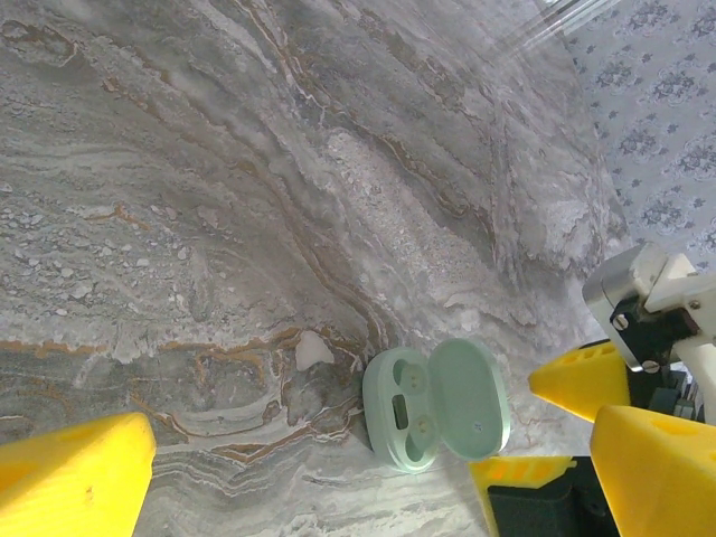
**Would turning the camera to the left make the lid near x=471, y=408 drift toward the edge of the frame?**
yes

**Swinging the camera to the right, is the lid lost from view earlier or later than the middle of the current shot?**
later

